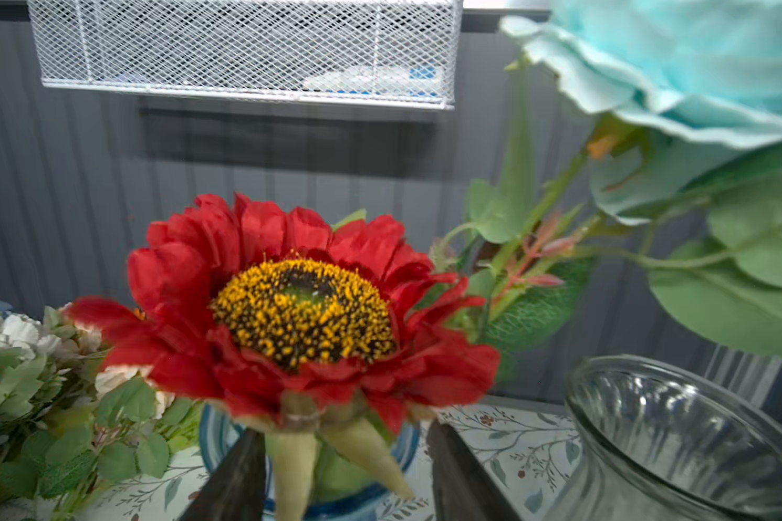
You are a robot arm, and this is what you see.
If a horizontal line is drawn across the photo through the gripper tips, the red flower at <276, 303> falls above it.
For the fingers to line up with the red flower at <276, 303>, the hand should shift 2.3 centimetres to the left.
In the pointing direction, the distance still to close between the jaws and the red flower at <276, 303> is 3.4 centimetres.
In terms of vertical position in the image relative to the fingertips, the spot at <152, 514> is further down.
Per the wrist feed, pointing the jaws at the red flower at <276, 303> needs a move up.
